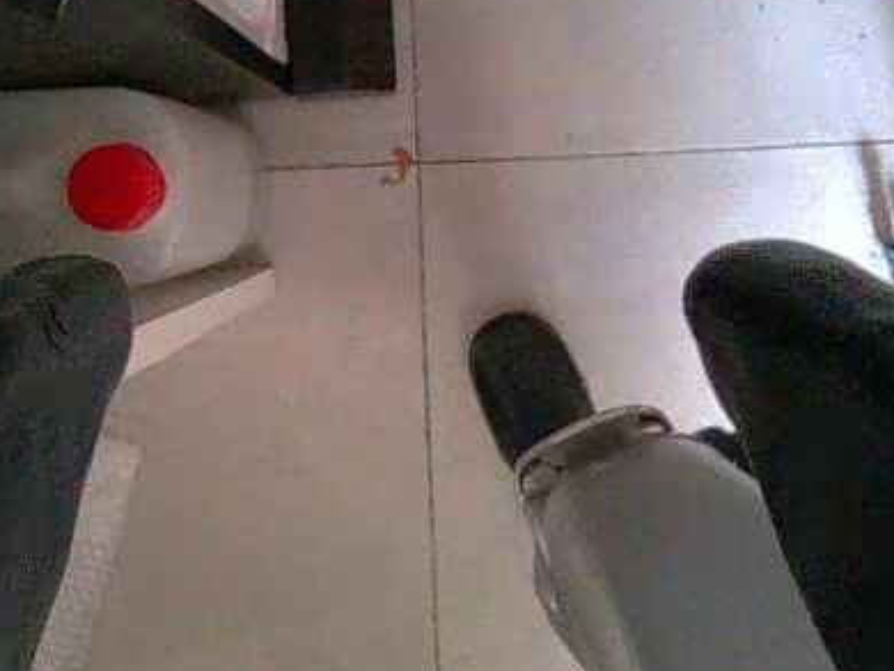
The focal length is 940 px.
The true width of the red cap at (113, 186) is 4.9 centimetres.
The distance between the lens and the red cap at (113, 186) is 45.9 centimetres.
